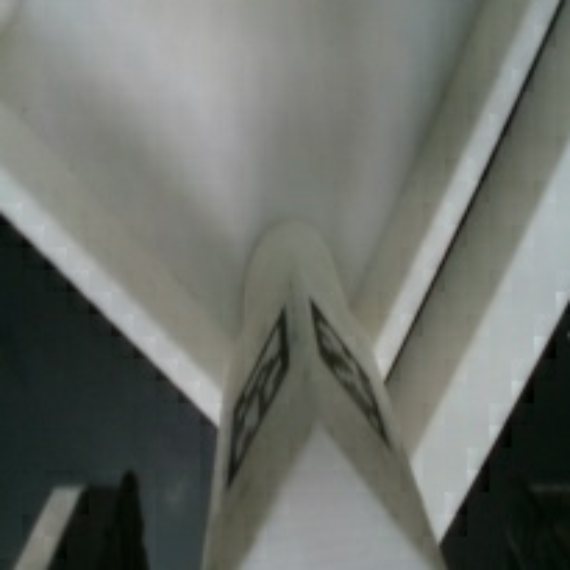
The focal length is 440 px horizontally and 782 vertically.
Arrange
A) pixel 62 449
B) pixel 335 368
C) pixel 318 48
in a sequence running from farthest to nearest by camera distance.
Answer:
1. pixel 62 449
2. pixel 318 48
3. pixel 335 368

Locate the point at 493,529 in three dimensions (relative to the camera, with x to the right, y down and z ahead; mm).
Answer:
(86, 57, 180)

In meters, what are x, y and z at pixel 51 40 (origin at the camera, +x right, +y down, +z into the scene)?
(-0.071, -0.042, 0.136)

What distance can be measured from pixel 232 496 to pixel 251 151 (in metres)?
0.079

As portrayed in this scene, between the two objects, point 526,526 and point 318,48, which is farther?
point 318,48

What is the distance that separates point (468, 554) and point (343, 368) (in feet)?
0.397

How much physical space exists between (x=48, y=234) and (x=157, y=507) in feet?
0.254

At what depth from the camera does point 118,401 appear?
0.161 metres

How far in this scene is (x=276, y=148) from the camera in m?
0.145

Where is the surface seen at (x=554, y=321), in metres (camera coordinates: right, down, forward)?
(0.084, 0.006, 0.135)

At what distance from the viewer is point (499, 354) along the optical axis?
0.448 ft

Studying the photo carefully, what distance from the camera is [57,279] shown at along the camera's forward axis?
5.96 inches

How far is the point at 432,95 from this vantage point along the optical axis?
145 millimetres

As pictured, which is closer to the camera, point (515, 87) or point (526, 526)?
point (526, 526)

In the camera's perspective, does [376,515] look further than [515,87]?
No

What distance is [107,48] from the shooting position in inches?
5.39

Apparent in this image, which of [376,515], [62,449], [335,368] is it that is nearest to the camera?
[376,515]

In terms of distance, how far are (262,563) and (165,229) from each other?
0.096 metres

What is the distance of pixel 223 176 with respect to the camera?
146 millimetres

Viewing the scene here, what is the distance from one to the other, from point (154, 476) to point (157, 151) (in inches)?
2.76

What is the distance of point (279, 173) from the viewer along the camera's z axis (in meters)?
0.147

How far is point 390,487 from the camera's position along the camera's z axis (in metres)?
0.074

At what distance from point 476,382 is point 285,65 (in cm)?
8.3
